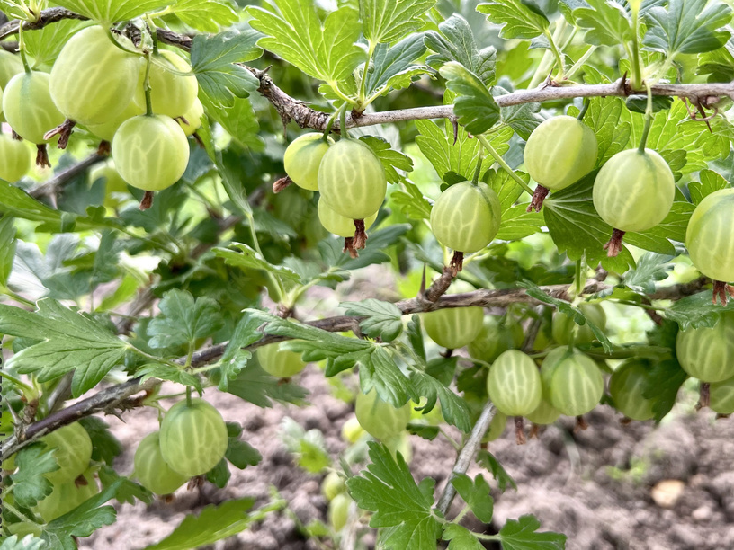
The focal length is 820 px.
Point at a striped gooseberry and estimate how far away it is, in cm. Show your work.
Position in the image: (729, 239)
Edge pixels: (723, 304), (733, 189)
Size in the image = √((733 - 723)² + (304 - 189)²) = 115 px
Real size ≈ 2.4 cm
Depth = focal length × real size / size in the image = 820 × 2.4 / 115 = 17.1 cm
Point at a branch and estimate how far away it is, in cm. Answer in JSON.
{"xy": [443, 110], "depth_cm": 18.8}
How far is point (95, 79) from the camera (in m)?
0.18
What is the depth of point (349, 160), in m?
0.18
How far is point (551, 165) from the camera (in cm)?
17.8
